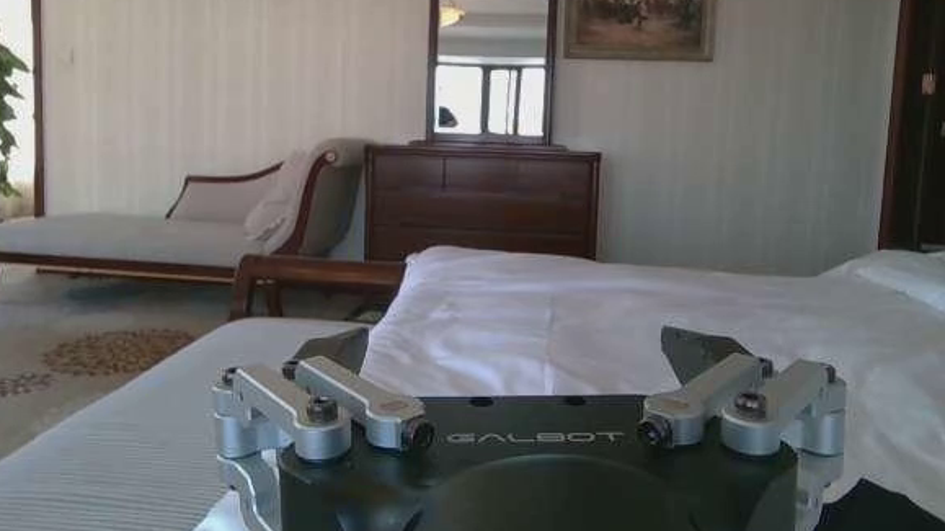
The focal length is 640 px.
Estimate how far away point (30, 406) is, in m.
2.054
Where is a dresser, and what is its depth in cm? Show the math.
Pixel: (523, 200)
Edges: (368, 201), (598, 201)
Apparent size = 598 − 368 = 230 px
Real size ≈ 112.7 cm
Depth = focal length × real size ÷ apparent size = 640 × 112.7 ÷ 230 = 313.6 cm
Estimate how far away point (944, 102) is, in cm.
318.3
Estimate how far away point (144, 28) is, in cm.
371.5
